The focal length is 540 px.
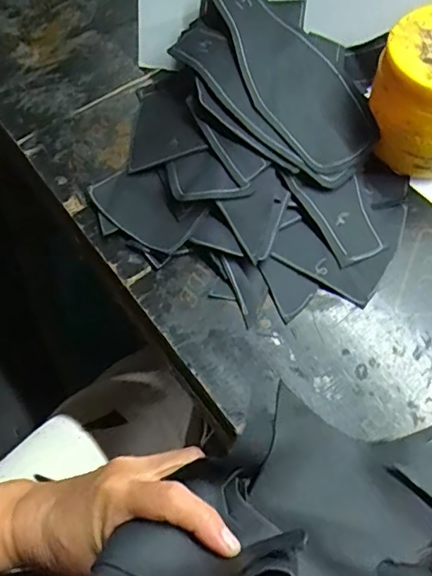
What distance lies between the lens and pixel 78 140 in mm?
465

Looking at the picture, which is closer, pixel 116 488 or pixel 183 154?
pixel 116 488

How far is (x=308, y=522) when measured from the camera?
12.15 inches

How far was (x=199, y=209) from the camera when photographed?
39.9cm

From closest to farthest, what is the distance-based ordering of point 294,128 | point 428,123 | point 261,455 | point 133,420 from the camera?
point 261,455 < point 428,123 < point 294,128 < point 133,420

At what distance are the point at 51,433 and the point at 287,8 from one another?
0.430m

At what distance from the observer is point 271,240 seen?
0.387m

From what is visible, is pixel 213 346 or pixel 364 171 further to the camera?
pixel 364 171

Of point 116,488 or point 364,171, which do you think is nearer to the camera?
point 116,488

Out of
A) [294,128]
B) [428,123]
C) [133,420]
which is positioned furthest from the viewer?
[133,420]

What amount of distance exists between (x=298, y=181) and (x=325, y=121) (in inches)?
2.18

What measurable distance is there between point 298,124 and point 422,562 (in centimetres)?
30.3

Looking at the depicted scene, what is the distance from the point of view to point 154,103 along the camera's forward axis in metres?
0.460

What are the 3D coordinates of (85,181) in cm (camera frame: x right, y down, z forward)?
(-10.8, -8.8, 44.3)

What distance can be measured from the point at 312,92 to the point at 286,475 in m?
0.285

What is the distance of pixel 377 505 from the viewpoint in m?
0.309

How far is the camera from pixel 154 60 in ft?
1.603

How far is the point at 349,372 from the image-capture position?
35.4 centimetres

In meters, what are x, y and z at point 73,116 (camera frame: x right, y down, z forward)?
(-0.129, -0.154, 0.480)

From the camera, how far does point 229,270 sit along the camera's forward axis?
0.390 m

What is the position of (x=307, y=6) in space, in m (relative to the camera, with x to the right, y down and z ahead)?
(0.074, -0.229, 0.433)

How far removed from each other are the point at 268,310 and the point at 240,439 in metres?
0.104

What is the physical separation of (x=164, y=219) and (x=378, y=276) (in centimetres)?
16.2
